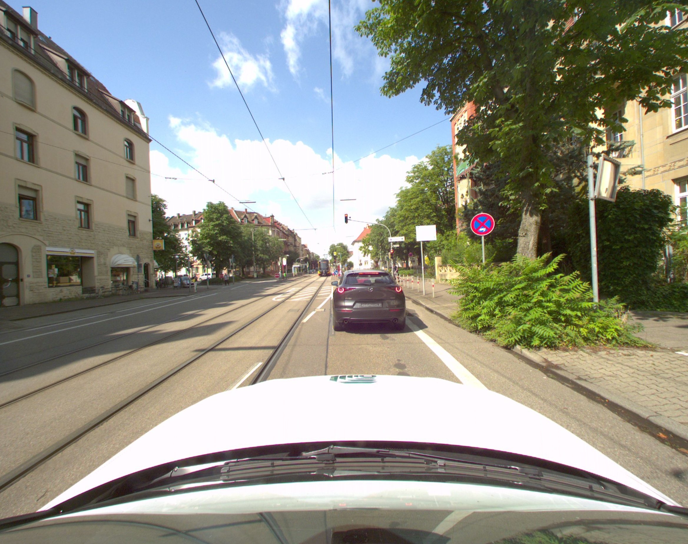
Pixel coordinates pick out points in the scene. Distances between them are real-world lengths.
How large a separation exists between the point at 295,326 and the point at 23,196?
21.5 metres

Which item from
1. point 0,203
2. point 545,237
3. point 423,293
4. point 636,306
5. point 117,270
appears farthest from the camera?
point 117,270

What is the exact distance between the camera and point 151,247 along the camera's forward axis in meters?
29.2

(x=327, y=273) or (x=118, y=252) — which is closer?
(x=118, y=252)

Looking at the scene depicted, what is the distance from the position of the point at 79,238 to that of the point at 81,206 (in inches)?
109

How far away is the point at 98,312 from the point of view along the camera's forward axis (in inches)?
603

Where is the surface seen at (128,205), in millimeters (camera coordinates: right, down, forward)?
(-19485, -5967, 26149)

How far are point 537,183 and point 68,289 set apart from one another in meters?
27.0

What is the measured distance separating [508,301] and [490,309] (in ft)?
2.07

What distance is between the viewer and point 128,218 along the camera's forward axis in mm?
26369

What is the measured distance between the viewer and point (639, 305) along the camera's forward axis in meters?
7.36

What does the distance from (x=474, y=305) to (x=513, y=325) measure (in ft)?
3.69

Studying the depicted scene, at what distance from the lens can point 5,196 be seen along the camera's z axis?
16389mm

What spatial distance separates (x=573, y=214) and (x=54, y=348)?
13.9 m

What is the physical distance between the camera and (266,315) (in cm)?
1004

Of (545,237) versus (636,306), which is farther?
(545,237)

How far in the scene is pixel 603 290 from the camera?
7.88m

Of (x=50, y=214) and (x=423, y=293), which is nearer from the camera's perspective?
(x=423, y=293)

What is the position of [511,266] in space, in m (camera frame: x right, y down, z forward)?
(3.37, -0.10, 5.65)

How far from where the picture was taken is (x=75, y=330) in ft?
31.4

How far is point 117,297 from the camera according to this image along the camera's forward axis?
2271 cm

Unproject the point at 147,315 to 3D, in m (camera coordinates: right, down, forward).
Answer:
(-8.37, 1.82, 12.43)

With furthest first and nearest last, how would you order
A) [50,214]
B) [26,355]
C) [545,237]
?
[50,214], [545,237], [26,355]
